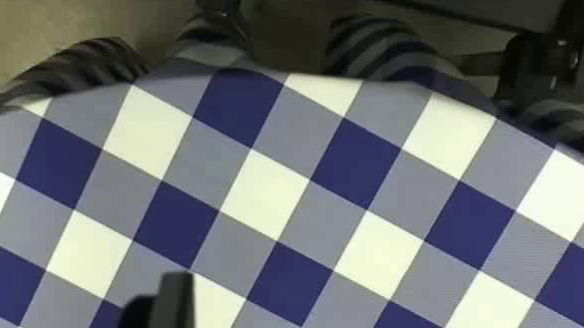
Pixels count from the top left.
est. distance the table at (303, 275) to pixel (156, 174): 11.3 centimetres
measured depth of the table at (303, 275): 46.2 centimetres
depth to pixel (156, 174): 45.0 centimetres
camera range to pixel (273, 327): 46.7 centimetres
